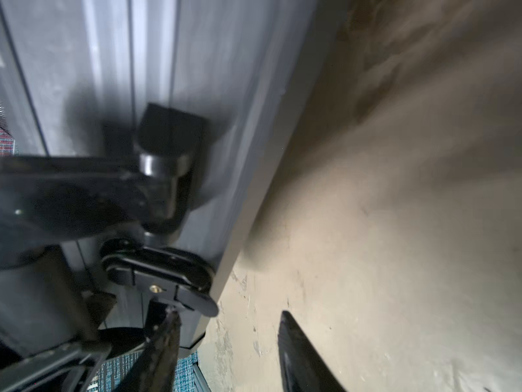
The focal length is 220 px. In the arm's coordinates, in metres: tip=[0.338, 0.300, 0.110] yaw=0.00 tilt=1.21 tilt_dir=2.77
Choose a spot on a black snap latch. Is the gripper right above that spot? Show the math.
Black snap latch: pixel (156, 274)
Spot straight below the gripper: (381, 278)
Offset right in the picture ≈ -0.022 m
Offset up in the picture ≈ 0.014 m
Picture right, in the arm's axes = (cos(yaw), sin(yaw)) = (cos(0.00), sin(0.00)) = (1.000, 0.000)
Picture up, in the arm's axes = (-sin(yaw), cos(yaw)) = (0.000, 1.000)
Move = offset right × picture right + offset up × picture up = -0.022 × (1.000, 0.000) + 0.014 × (0.000, 1.000) = (-0.022, 0.014) m
New position = tip + move = (0.338, 0.300) + (-0.022, 0.014) = (0.316, 0.314) m
Distance to move = √((-0.022)² + 0.014²) = 0.026 m
Lined up (within 0.02 m)? 0.026 ≥ 0.02, so no
